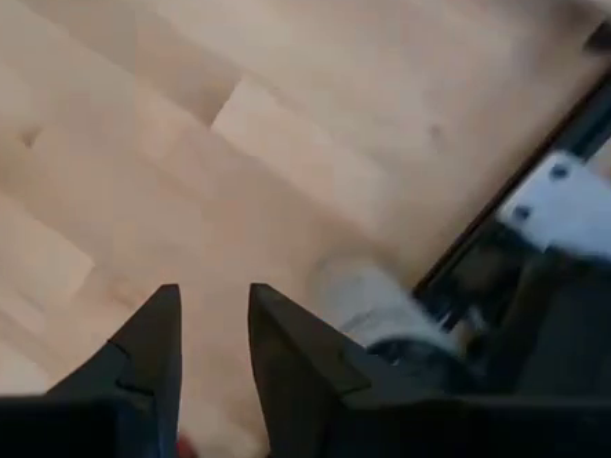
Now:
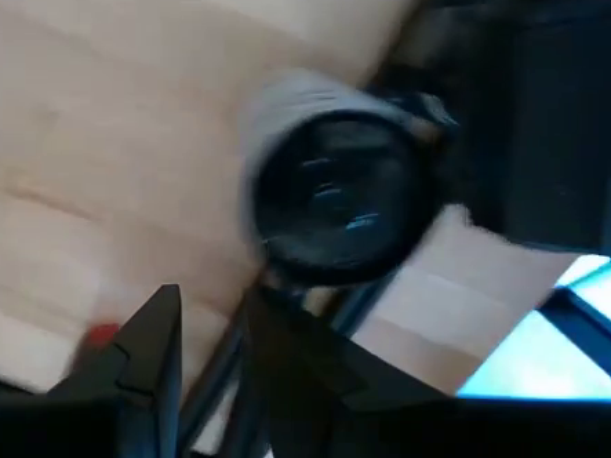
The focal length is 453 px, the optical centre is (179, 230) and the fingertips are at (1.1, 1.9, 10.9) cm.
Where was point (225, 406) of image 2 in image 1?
out of view
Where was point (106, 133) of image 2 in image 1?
[204, 268]
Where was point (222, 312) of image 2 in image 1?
[256, 437]
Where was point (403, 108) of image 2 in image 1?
[450, 327]
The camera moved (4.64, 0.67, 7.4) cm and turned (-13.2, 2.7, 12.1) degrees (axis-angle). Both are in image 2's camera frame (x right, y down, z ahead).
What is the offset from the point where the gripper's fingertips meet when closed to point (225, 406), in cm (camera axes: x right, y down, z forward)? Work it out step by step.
In image 1: out of view, so can't triangulate
Depth by eye ≈ 33.8 cm
Right of the camera = (x − centre x) × depth ÷ focal length = (225 − 179) × 33.8 ÷ 453 = 3.4 cm
Down from the camera = (y − centre y) × depth ÷ focal length = (406 − 230) × 33.8 ÷ 453 = 13.1 cm
From the fingertips = (right, down, depth) − fingertips = (3.4, 13.1, 33.8) − (1.1, 1.9, 10.9) = (2.3, 11.2, 22.9) cm
If I closed now, would that point be between the fingertips? no
